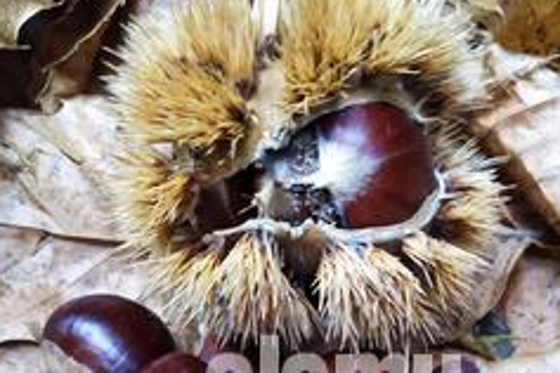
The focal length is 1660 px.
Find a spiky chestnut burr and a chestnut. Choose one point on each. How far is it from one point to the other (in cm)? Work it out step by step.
Spiky chestnut burr: at (305, 159), depth ≈ 28.9 cm
Chestnut: at (353, 168), depth ≈ 28.6 cm
Offset across the image ≈ 0.8 cm
Depth offset = 28.9 - 28.6 = 0.3 cm
Distance = √(offset across the image² + depth offset²) = √(0.8² + 0.3²) = 0.9 cm
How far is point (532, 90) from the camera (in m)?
0.317
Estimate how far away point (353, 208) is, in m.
0.287
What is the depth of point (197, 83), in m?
0.281
